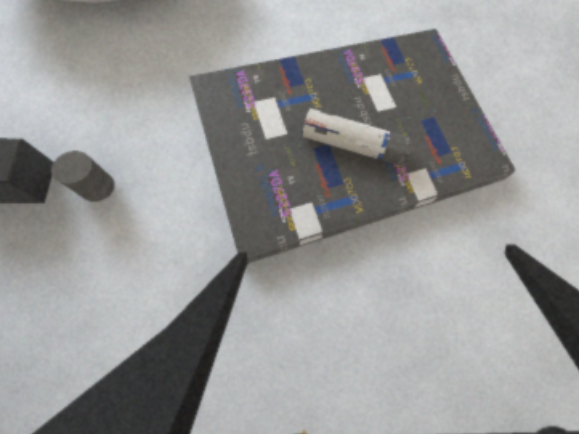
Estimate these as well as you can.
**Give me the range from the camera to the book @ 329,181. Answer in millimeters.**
225 millimetres

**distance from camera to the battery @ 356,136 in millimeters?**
215 millimetres

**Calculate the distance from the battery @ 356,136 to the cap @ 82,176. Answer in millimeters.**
151 millimetres

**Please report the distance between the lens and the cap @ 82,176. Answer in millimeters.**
214 millimetres

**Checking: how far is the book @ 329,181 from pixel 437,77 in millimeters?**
117 millimetres

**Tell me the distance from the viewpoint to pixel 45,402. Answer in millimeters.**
209 millimetres

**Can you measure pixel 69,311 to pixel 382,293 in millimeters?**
171 millimetres

